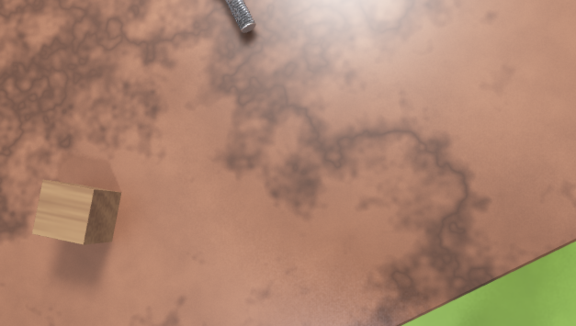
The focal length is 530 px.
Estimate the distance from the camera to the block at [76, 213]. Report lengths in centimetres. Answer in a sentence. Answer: The distance from the camera to the block at [76, 213] is 34.3cm.
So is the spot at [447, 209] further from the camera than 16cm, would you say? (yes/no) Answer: yes
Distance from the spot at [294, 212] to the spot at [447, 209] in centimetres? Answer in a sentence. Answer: The direct distance between the spot at [447, 209] and the spot at [294, 212] works out to 10.3cm.
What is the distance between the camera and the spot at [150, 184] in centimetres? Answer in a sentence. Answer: The camera sees the spot at [150, 184] at a depth of 38.7cm.
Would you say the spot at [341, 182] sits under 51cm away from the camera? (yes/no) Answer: yes
